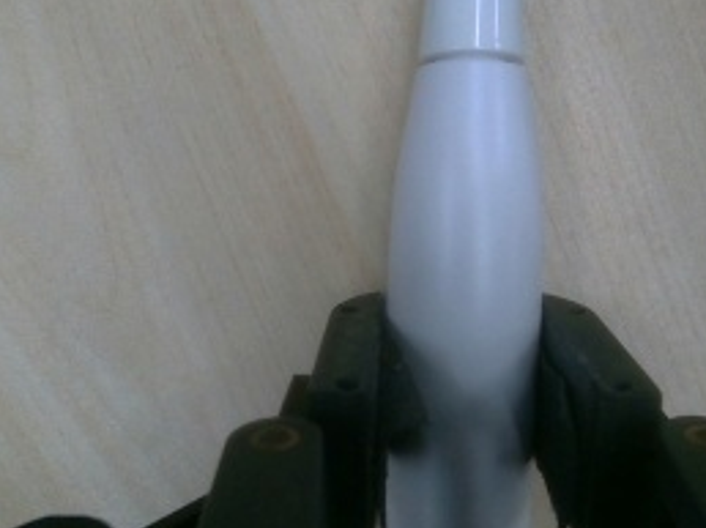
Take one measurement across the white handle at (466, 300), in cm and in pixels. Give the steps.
Actual size ~ 2.2 cm
Edges: (386, 298), (540, 303)
Size in the image = sqrt((540 - 386)**2 + (303 - 298)**2) = 154 px
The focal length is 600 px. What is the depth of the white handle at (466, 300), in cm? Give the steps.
Distance from the camera = focal length * actual size / size in the image = 600 * 2.2 / 154 = 8.6 cm
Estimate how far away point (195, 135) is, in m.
0.11
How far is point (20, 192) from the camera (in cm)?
10.8
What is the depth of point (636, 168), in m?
0.11
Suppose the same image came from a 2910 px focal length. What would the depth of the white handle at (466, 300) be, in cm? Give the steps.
Distance from the camera = focal length * actual size / size in the image = 2910 * 2.2 / 154 = 41.6 cm
